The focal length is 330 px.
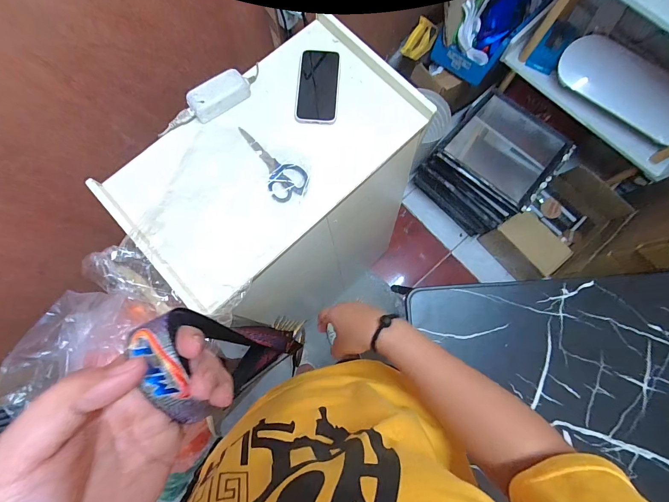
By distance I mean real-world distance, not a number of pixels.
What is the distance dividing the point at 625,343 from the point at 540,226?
0.63 m

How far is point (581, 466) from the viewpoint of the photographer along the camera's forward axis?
0.27m

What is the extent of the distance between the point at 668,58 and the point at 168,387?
1.64 m

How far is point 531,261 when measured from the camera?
115.2 cm

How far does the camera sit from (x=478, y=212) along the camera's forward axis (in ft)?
3.82

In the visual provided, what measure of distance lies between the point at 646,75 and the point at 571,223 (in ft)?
1.85

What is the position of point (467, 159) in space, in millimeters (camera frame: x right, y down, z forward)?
(616, -425, 1515)

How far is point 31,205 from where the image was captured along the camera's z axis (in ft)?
2.18

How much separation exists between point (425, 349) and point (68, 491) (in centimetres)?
32.3

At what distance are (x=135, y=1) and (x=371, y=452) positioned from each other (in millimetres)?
742

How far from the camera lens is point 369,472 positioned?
20.2cm

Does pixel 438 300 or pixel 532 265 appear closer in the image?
pixel 438 300

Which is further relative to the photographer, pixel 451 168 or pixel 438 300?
pixel 451 168

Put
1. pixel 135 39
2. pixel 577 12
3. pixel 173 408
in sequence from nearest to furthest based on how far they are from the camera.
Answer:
pixel 173 408
pixel 135 39
pixel 577 12

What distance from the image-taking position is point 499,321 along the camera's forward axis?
61.4 cm

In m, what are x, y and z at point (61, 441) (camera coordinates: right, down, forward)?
(-0.113, 0.078, 0.136)

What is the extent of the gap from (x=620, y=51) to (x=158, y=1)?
1546 mm

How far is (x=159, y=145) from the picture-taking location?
22.62 inches

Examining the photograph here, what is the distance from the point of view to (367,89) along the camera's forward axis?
1.984 ft

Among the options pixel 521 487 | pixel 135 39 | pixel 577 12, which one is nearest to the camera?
pixel 521 487

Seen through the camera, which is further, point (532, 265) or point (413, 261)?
point (413, 261)

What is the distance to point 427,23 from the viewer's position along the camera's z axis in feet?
3.51

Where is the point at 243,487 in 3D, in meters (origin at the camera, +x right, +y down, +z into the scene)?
(-0.070, 0.181, 0.253)
